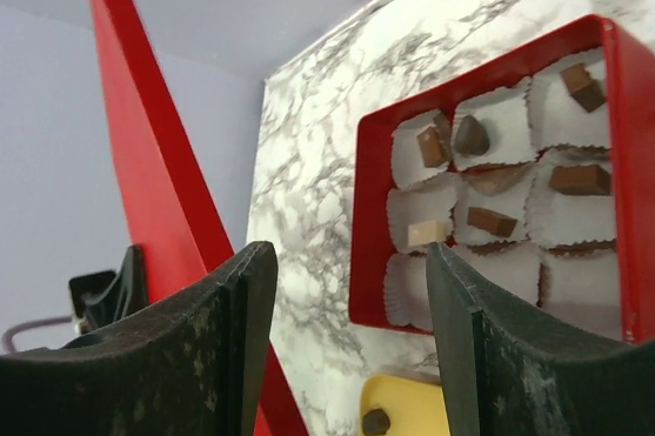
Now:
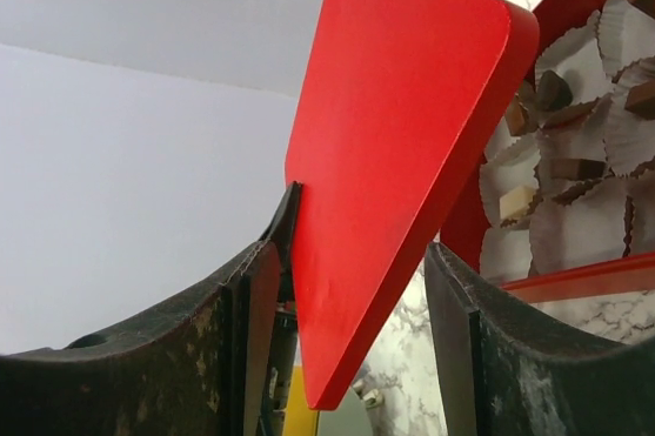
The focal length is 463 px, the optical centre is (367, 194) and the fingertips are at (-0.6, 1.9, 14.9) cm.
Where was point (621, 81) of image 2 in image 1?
[546, 155]
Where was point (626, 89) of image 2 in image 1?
[550, 164]
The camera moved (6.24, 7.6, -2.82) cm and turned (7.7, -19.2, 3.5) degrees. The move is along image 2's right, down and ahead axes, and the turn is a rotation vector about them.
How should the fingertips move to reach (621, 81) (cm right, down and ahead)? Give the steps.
Match in image 1: (546, 155)
Lens distortion: small
With the camera's turn undone = (546, 155) rotated by (-7.7, 19.2, -3.5) degrees = (757, 198)
Disparity in x = 757 − 621 = 136 px
Pixels from centre = 757 − 367 = 390 px
Depth = (focal length × move right − pixels from centre × move ahead) / disparity = (463 × 6.24 − 390 × (-2.82)) / 136 = (2889.12 − (-1099.8)) / 136 = 3988.92 / 136 = 29.3 cm
Right of the camera ≈ 16.3 cm
Down from the camera ≈ -7.3 cm
From the fingertips = (right, down, depth) − fingertips = (16.3, -7.3, 29.3) − (-0.6, 1.9, 14.9) = (16.9, -9.2, 14.4) cm
Between the fingers? no
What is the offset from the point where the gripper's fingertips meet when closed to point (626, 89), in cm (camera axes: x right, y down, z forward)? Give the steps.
Match in image 1: (550, 164)
Lens distortion: small
With the camera's turn undone = (550, 164) rotated by (-7.7, 19.2, -3.5) degrees = (765, 208)
Disparity in x = 765 − 626 = 139 px
Pixels from centre = 765 − 367 = 398 px
Depth = (focal length × move right − pixels from centre × move ahead) / disparity = (463 × 6.24 − 398 × (-2.82)) / 139 = (2889.12 − (-1122.36)) / 139 = 4011.48 / 139 = 28.9 cm
Right of the camera ≈ 16.4 cm
Down from the camera ≈ -6.6 cm
From the fingertips = (right, down, depth) − fingertips = (16.4, -6.6, 28.9) − (-0.6, 1.9, 14.9) = (17.0, -8.5, 14.0) cm
Between the fingers? no
